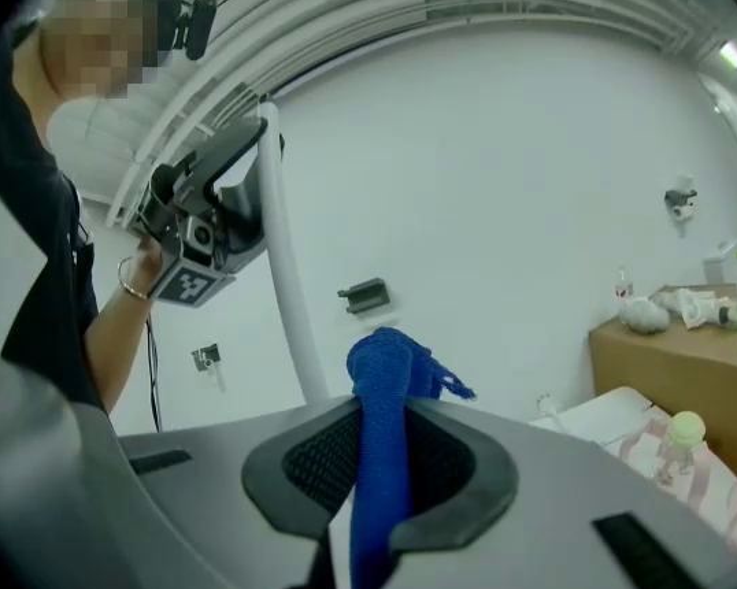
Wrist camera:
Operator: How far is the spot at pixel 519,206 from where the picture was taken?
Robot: Around 67.0 centimetres.
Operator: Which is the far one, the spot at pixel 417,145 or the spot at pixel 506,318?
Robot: The spot at pixel 417,145.
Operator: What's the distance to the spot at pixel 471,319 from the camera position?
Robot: Around 72.3 centimetres.
